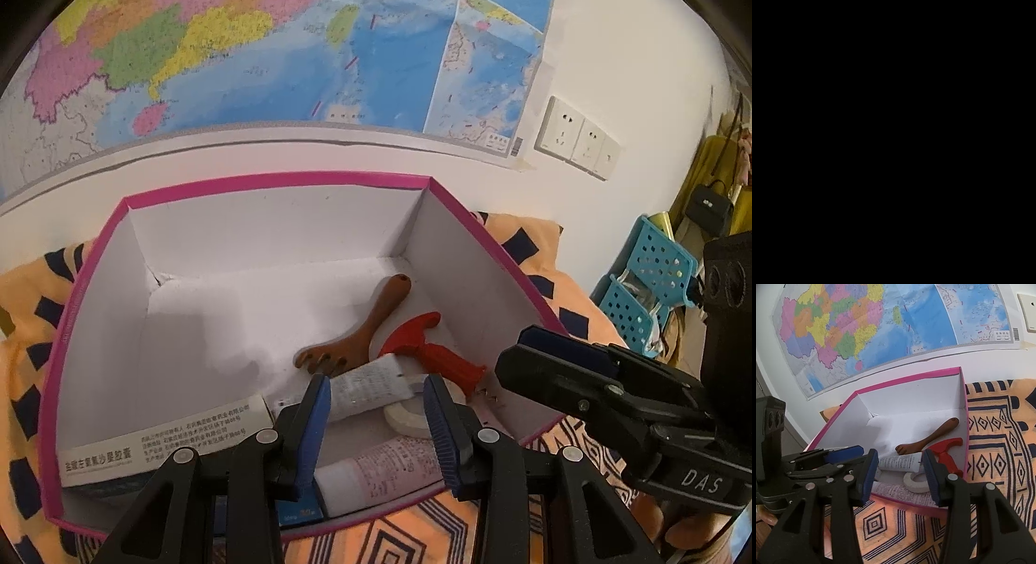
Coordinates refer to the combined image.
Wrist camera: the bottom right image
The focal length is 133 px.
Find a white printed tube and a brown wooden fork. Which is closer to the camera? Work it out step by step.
White printed tube: pixel (901, 461), depth ≈ 21.4 cm
Brown wooden fork: pixel (926, 440), depth ≈ 25.2 cm
Depths: 21.4 < 25.2
Closer: white printed tube
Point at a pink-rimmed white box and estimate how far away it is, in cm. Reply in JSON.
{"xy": [911, 378], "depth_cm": 27.9}
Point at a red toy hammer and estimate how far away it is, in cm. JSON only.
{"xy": [945, 454], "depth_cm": 20.4}
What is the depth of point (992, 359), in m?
0.211
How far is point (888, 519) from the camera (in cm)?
16.9
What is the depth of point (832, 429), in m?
0.296
